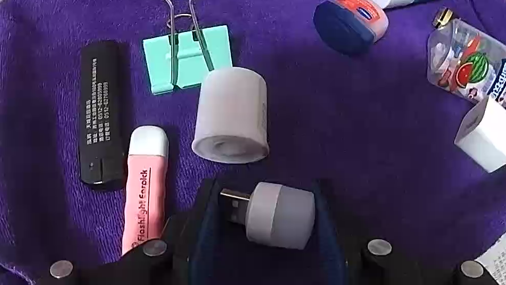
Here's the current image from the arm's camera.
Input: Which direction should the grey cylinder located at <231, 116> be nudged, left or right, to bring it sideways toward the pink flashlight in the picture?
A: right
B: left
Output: B
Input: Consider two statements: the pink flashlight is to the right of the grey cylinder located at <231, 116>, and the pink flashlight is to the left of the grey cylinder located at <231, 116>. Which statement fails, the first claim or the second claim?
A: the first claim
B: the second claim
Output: A
